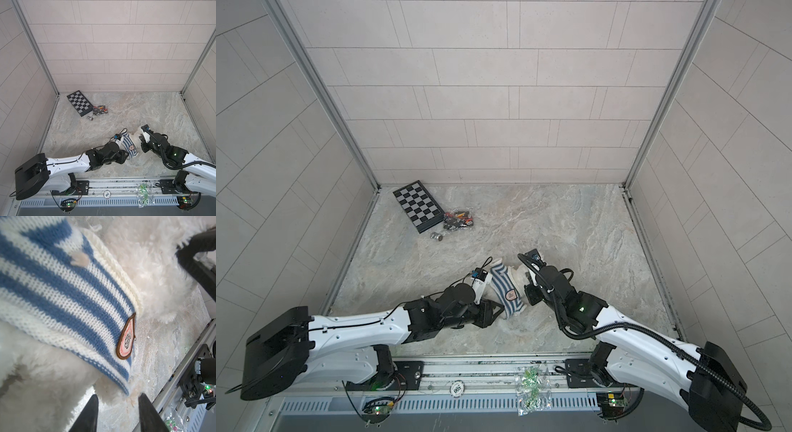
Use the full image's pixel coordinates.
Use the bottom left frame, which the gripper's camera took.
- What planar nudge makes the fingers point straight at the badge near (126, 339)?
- 0.8 cm right, then 3.3 cm up.
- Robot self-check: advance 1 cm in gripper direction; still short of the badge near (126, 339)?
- Yes.
